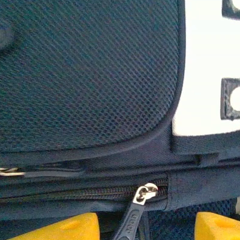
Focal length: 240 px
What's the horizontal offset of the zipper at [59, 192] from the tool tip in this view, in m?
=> For the zipper at [59, 192]: 0.043 metres to the left.
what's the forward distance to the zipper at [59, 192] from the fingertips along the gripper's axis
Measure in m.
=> Approximately 0.024 metres.
